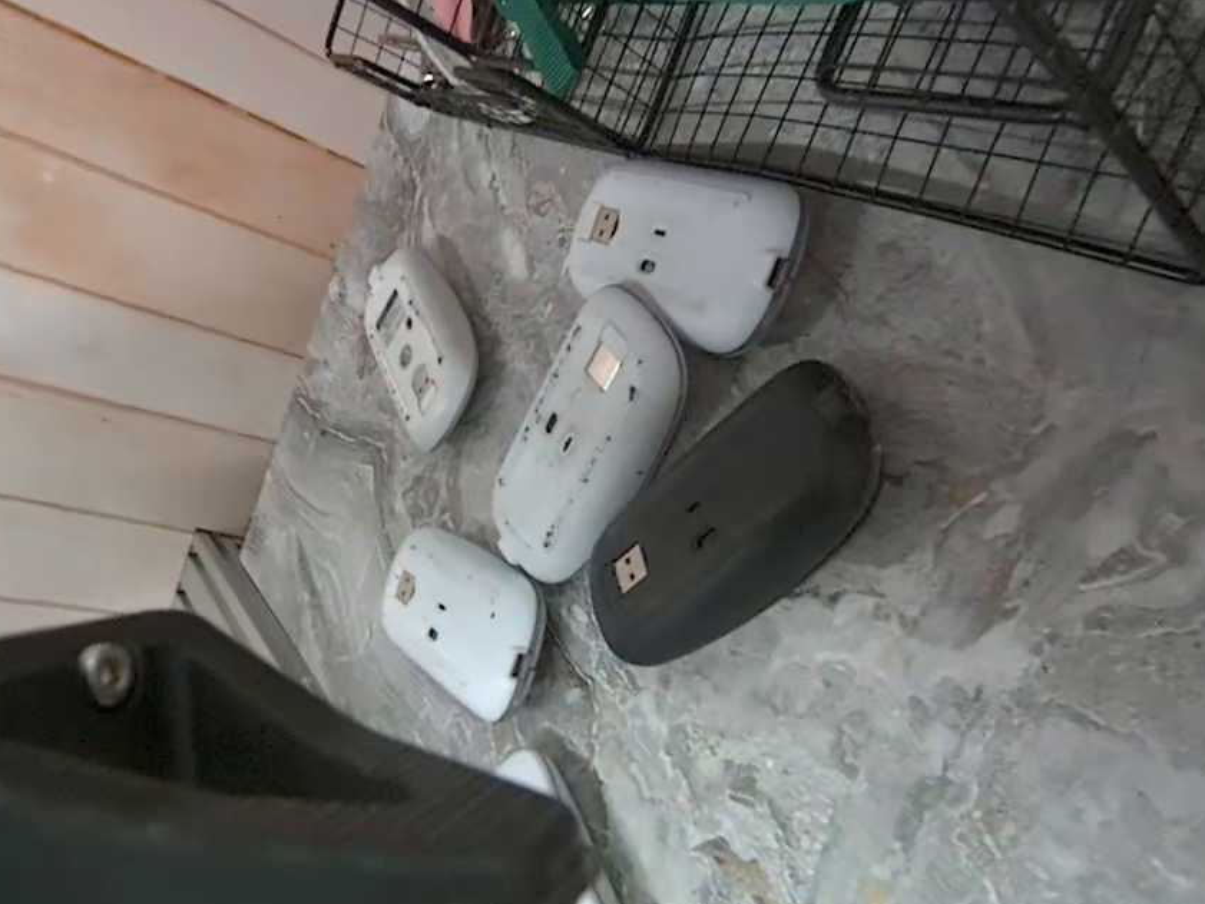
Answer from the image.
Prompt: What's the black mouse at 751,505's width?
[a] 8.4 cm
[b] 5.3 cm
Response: b

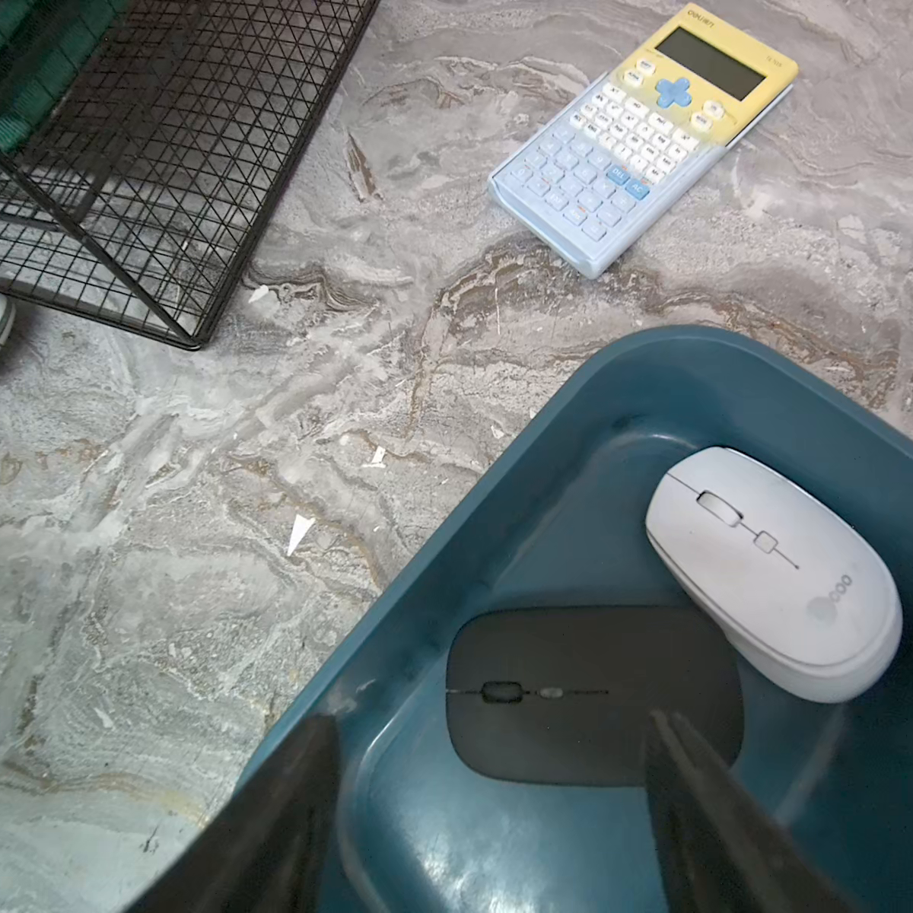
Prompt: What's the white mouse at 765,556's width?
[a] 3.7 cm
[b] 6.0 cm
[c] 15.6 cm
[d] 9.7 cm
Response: b

